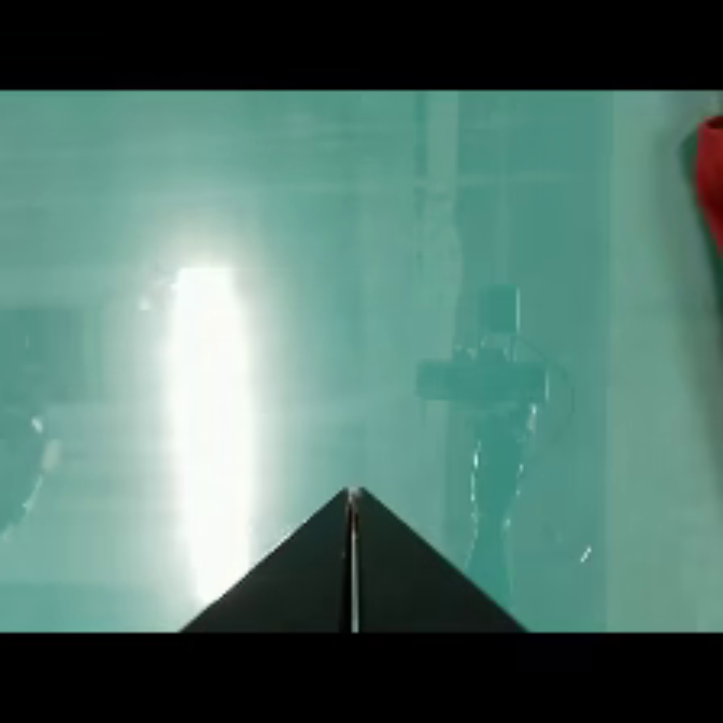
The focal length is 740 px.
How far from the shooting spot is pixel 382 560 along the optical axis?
0.137 m

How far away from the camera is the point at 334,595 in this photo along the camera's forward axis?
116 mm

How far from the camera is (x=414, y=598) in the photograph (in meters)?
0.116

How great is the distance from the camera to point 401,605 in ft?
0.397

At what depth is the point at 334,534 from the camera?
0.463ft

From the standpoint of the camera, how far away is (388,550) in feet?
0.448

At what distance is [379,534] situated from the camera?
5.68 inches

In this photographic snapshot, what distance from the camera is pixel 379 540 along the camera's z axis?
5.60 inches

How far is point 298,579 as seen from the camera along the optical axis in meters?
0.121

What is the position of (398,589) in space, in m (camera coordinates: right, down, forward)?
(0.014, 0.031, 0.124)
